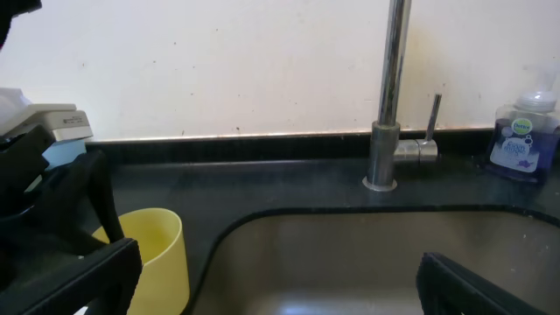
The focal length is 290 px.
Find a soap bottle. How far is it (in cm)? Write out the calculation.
Pixel: (521, 148)
Edge pixels: (515, 179), (541, 66)
Size in pixels = √((541 − 515)² + (179 − 66)²) = 116 px
Physical size ≈ 15.9 cm
Depth = focal length × physical size ÷ size in pixels = 290 × 15.9 ÷ 116 = 39.8 cm
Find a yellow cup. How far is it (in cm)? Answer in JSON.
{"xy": [150, 224], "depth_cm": 26.8}
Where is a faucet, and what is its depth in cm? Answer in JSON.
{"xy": [389, 150], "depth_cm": 38.0}
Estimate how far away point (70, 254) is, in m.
0.155
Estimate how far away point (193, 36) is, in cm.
43.9
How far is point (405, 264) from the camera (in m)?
0.401
